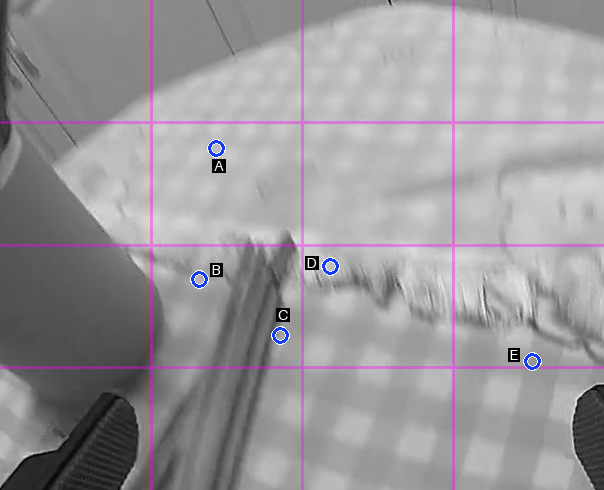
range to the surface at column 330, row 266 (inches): 9.1
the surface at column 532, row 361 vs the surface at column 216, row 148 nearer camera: surface at column 532, row 361
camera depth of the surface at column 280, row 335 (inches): 8.9
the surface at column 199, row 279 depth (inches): 10.3
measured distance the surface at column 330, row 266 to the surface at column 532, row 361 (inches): 3.7
